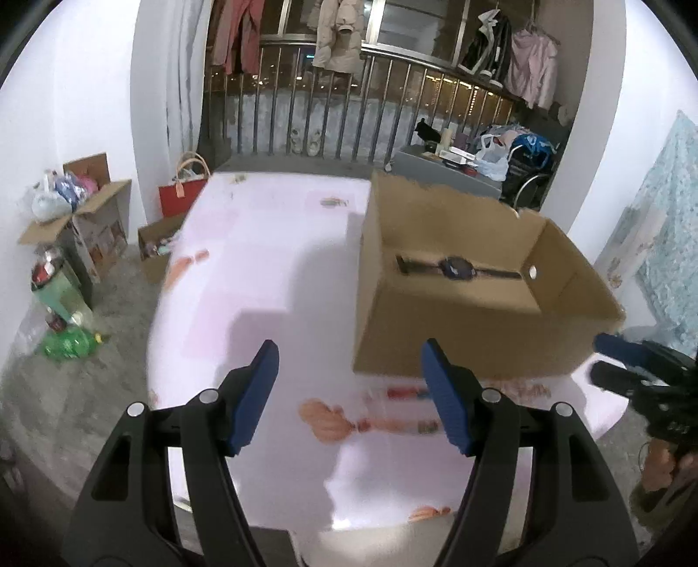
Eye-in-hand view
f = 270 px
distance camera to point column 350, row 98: 185.3 cm
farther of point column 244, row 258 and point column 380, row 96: Point column 380, row 96
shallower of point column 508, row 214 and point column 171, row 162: Point column 508, row 214
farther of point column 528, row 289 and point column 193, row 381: Point column 528, row 289
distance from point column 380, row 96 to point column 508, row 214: 205.4 cm
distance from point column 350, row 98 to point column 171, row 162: 152.3 cm
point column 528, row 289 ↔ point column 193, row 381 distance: 47.6 cm
